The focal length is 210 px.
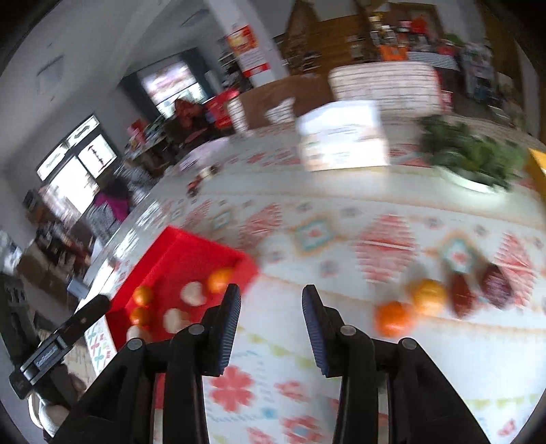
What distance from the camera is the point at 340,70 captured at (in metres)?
0.558

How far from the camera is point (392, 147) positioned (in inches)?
12.36

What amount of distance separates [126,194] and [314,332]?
48.96 inches

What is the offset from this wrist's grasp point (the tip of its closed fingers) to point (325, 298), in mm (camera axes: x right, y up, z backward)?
(56, -27, -72)

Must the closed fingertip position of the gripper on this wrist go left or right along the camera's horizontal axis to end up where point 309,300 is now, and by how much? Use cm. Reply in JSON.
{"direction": "right", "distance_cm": 1.9}

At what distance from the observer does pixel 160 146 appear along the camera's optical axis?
10.722 ft

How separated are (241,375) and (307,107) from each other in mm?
859

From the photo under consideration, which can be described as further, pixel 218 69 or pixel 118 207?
pixel 218 69

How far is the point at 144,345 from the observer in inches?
2.48

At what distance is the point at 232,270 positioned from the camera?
0.235 m

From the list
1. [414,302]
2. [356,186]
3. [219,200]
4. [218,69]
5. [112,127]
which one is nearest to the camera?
[414,302]

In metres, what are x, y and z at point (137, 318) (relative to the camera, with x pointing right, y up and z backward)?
(-0.199, -0.125, -0.252)

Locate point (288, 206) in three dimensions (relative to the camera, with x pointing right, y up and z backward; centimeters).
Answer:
(2.9, 4.6, -32.1)

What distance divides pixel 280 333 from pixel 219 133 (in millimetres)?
3391

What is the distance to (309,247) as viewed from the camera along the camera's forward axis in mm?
252

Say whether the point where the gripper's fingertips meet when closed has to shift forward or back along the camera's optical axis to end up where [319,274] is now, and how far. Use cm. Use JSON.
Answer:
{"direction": "forward", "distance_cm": 9.3}

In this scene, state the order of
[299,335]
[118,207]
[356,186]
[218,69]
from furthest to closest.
[218,69], [118,207], [356,186], [299,335]

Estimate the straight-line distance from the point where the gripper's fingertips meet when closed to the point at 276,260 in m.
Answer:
0.132

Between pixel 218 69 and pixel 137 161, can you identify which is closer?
pixel 137 161

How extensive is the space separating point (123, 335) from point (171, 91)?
6.269 m

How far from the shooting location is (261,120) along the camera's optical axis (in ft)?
2.721

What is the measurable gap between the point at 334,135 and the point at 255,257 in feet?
0.740

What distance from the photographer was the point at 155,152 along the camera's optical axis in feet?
11.306

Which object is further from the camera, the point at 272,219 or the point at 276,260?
the point at 272,219

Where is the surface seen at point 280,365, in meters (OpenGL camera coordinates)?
(0.010, -0.123, -0.172)

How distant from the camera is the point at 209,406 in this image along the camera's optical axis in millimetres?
160

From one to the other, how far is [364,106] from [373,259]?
235 millimetres
